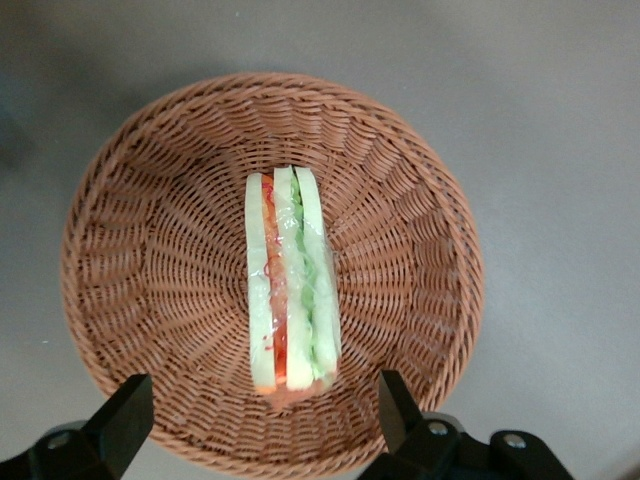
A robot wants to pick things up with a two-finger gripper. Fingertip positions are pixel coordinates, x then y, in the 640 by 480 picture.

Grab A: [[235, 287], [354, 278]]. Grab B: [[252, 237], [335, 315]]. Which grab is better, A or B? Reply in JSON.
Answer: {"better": "A", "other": "too_narrow"}

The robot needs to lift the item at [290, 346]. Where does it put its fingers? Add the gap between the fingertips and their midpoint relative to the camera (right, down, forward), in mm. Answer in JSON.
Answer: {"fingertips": [[238, 282], [351, 271]], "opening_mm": 75, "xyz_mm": [-18, 21, 255]}

